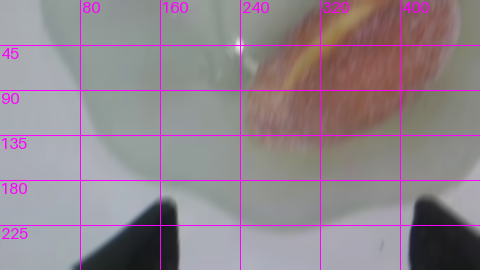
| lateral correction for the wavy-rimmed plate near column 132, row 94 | left |
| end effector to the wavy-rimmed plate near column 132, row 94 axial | 5.0 inches |
